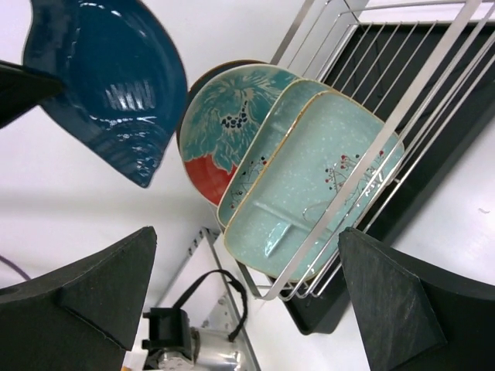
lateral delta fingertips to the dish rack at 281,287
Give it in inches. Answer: right: 1.3
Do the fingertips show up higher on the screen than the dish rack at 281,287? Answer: Yes
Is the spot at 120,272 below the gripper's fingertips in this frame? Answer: Yes
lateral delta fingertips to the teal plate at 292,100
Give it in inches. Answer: right: 2.0
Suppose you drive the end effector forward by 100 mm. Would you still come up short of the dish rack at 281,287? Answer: No
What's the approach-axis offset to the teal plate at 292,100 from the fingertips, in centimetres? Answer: 23.2
